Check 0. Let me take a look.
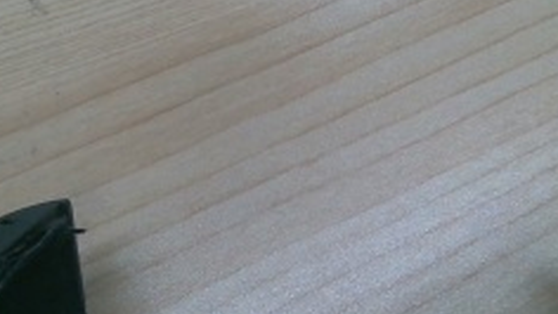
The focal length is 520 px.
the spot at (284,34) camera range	12.9 cm
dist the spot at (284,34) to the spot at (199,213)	5.1 cm
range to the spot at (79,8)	13.4 cm
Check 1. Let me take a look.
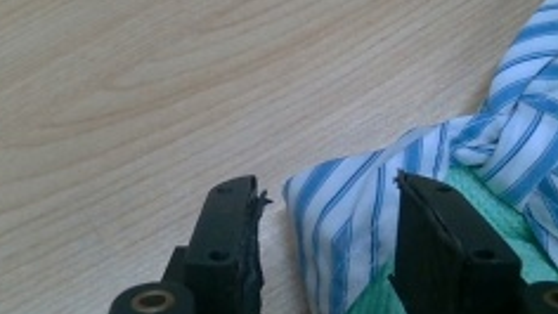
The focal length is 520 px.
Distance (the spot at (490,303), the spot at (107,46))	13.6 cm
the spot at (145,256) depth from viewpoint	13.8 cm
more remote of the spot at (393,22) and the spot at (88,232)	The spot at (393,22)
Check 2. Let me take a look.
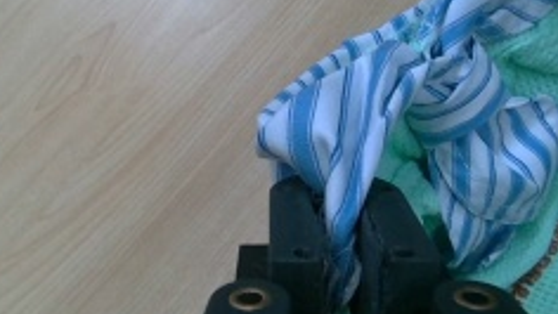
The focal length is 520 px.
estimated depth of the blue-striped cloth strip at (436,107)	10.8 cm
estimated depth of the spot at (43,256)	21.7 cm
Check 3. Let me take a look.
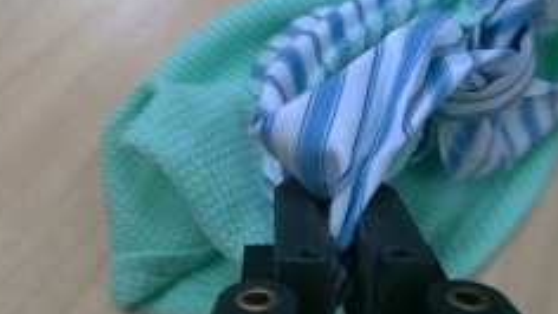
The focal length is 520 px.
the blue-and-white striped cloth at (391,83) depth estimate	9.8 cm
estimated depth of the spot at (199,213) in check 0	10.6 cm
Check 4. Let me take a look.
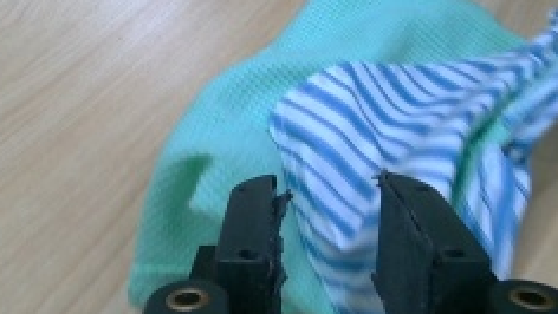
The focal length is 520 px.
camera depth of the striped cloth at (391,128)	17.3 cm
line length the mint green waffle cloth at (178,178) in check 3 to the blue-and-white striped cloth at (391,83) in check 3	5.4 cm
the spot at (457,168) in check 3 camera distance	14.3 cm
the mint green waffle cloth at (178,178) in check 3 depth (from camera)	12.1 cm
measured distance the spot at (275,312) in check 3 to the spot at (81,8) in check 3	18.7 cm
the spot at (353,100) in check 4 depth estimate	17.7 cm
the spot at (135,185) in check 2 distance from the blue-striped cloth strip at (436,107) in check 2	15.4 cm
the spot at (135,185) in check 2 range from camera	22.6 cm
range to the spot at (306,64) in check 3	12.3 cm
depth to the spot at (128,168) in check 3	13.6 cm
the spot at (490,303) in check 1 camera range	7.1 cm
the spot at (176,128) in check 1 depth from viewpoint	15.3 cm
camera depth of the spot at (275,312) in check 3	6.8 cm
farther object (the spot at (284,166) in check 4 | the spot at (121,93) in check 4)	The spot at (121,93) in check 4
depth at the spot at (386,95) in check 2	9.5 cm
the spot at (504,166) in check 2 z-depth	11.9 cm
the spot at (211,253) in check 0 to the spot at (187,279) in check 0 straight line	0.7 cm
